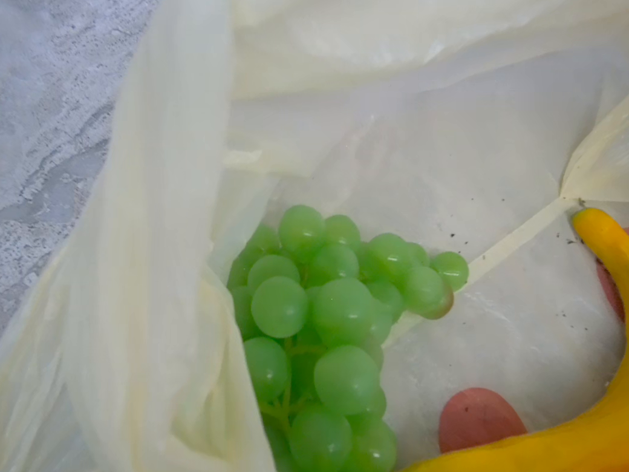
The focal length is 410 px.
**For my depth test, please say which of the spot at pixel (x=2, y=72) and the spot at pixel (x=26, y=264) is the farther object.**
the spot at pixel (x=2, y=72)

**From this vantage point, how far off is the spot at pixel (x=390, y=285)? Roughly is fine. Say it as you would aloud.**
seventeen centimetres

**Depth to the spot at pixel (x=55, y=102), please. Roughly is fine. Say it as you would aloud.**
twenty centimetres

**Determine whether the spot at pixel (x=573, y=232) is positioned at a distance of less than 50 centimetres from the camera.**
yes

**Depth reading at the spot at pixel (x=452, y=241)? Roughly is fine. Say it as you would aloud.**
twenty-two centimetres

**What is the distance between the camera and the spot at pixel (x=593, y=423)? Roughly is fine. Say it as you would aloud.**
seventeen centimetres

